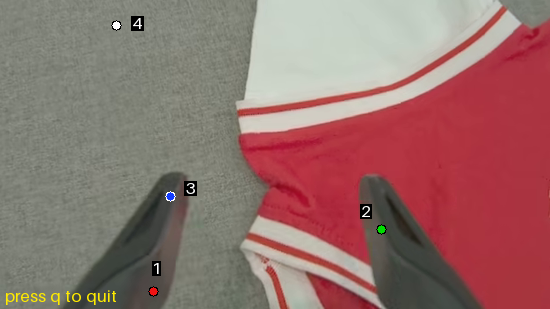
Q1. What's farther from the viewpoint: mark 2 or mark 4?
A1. mark 4

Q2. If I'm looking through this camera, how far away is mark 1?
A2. 8 centimetres

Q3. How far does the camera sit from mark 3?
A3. 9 centimetres

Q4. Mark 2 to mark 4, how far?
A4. 21 centimetres

